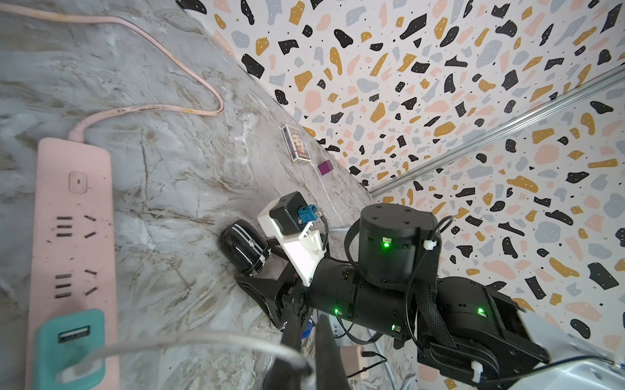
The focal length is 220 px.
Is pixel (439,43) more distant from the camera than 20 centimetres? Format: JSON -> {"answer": true}
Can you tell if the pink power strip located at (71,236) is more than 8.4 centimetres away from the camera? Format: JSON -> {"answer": true}
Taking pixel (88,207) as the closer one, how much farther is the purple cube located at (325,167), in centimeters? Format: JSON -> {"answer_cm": 42.8}
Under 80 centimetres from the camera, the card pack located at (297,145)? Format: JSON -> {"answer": true}
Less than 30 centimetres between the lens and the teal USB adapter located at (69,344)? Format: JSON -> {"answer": true}
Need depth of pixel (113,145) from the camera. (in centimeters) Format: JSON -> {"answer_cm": 23.4}
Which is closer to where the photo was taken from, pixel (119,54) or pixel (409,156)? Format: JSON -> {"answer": "pixel (119,54)"}
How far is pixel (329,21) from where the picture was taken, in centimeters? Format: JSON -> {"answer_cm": 46.8}
